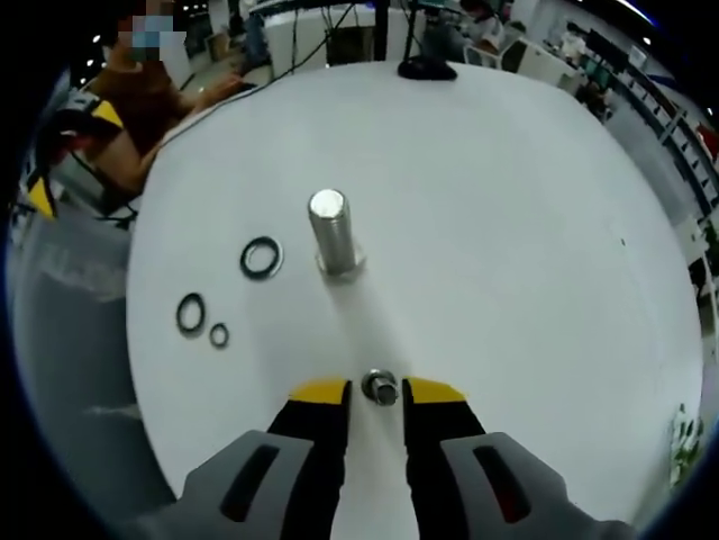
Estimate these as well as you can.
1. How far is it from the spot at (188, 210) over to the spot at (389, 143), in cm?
About 21.7 centimeters apart.
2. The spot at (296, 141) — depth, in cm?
I'd say 21.7 centimeters.
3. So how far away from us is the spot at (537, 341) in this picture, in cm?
Its depth is about 14.3 centimeters.
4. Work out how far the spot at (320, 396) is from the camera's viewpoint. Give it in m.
Roughly 0.084 meters.
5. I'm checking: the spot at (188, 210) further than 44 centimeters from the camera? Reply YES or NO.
NO
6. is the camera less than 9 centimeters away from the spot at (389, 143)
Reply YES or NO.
NO
